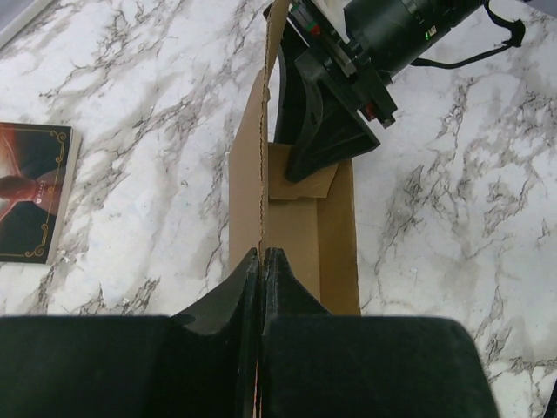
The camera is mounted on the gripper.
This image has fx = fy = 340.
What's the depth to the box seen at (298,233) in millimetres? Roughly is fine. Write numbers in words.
three hundred twenty-nine millimetres
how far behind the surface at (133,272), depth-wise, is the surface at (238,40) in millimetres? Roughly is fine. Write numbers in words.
eighty-four millimetres
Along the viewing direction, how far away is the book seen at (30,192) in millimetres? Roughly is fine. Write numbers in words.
three hundred forty-eight millimetres
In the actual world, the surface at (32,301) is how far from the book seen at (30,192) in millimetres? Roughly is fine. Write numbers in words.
one hundred ten millimetres
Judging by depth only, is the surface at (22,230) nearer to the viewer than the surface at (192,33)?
yes
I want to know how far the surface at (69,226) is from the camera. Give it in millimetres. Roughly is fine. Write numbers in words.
three hundred fifty-one millimetres
